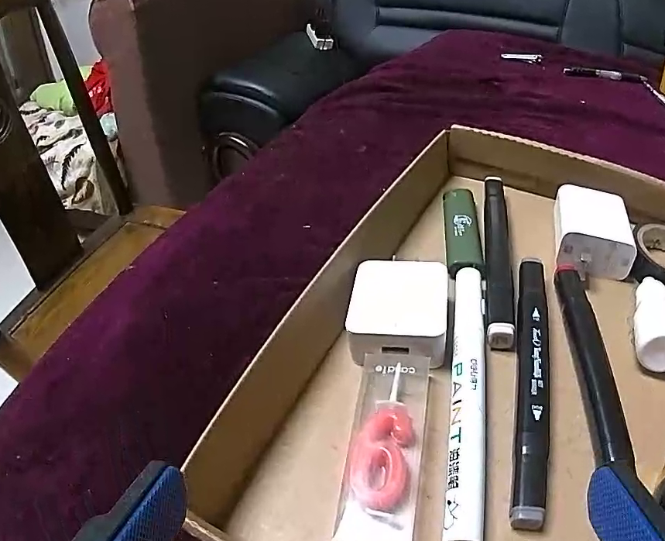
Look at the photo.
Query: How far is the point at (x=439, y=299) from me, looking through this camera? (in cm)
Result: 21 centimeters
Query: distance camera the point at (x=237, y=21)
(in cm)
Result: 133 centimeters
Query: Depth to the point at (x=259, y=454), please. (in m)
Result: 0.19 meters
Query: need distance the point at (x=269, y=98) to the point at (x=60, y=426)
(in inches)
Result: 46 inches
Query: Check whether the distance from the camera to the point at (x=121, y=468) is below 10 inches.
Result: yes
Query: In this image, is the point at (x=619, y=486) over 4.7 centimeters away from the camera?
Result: yes
